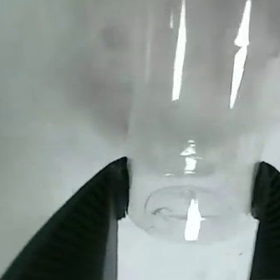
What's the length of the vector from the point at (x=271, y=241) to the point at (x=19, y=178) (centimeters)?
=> 9.7 cm.
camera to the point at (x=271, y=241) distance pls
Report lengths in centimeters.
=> 9.5 cm.
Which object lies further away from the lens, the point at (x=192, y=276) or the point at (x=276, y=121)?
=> The point at (x=192, y=276).
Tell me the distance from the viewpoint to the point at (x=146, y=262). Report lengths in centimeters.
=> 16.5 cm.
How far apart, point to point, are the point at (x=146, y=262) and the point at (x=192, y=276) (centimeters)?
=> 2.2 cm.
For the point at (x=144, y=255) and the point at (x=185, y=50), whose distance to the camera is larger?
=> The point at (x=144, y=255).
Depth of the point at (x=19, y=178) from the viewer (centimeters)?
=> 15.0 cm.
